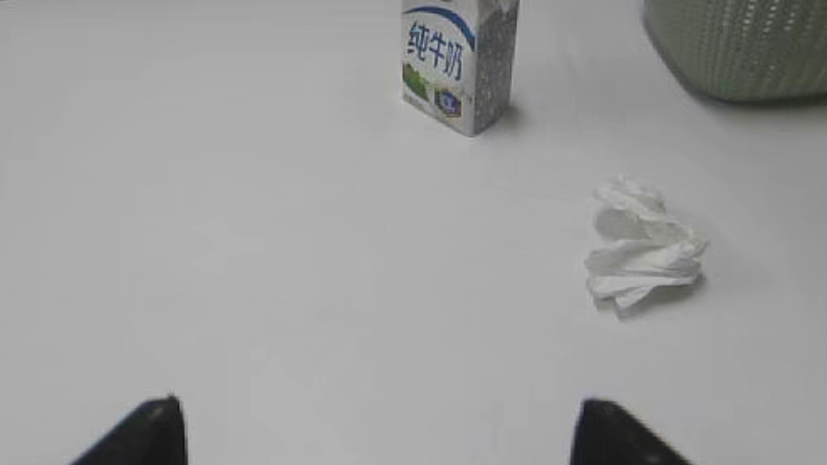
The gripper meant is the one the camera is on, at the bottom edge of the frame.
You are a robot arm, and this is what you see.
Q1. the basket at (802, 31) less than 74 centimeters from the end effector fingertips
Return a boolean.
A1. True

